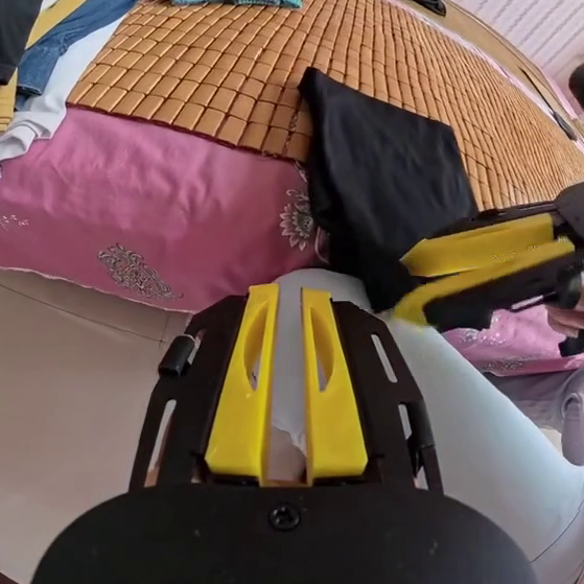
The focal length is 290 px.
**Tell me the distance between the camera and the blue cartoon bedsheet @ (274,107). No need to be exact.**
I don't see any blue cartoon bedsheet in this image.

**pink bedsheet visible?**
Yes.

